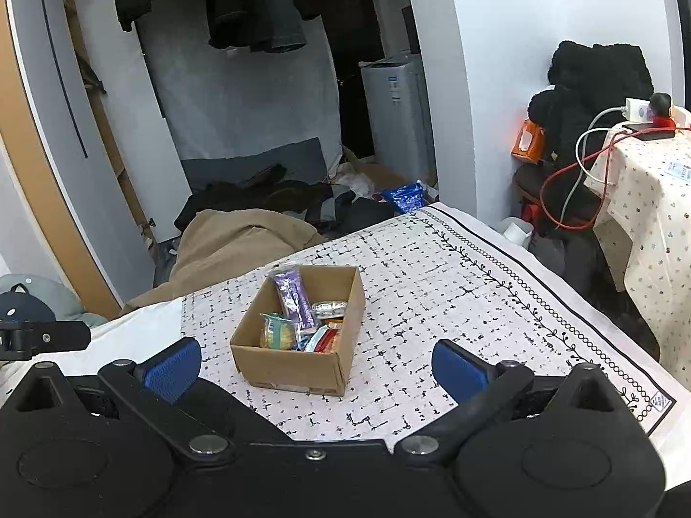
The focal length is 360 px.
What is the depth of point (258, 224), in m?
1.208
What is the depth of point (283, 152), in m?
2.264
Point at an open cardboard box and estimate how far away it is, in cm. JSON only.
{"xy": [296, 370], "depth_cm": 48.0}
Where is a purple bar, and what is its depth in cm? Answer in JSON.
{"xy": [290, 294], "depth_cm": 59.9}
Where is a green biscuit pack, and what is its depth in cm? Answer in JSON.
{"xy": [277, 331], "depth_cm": 53.6}
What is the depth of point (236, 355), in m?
0.494
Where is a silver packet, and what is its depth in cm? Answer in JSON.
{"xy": [328, 308], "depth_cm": 60.1}
